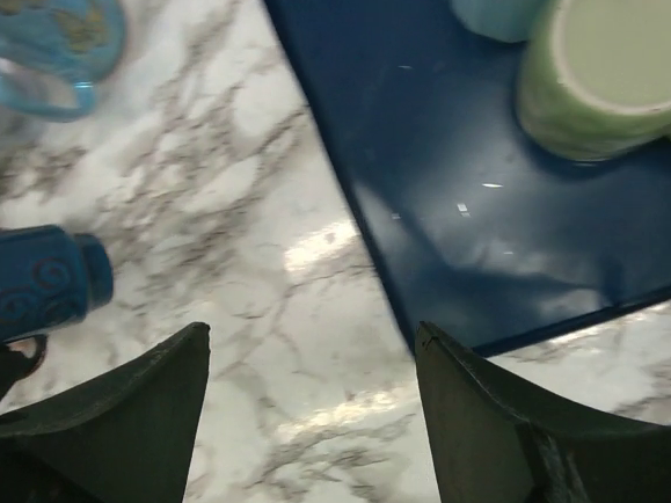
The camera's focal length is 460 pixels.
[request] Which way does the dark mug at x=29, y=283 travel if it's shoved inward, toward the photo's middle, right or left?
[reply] right
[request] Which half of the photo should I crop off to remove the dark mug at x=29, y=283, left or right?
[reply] left
